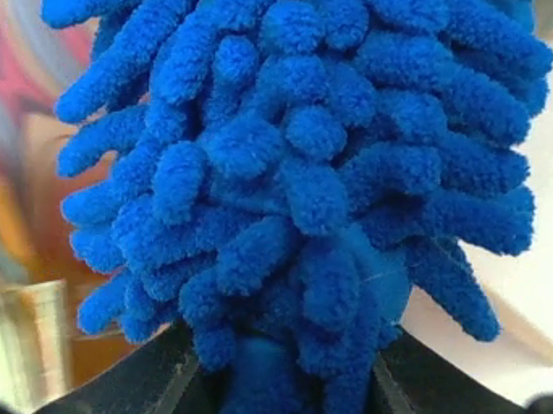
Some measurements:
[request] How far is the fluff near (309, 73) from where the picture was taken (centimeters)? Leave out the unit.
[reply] 9.2
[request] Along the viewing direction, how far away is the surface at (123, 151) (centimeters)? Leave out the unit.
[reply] 11.4
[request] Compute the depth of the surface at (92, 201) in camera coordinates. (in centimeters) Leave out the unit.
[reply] 11.2
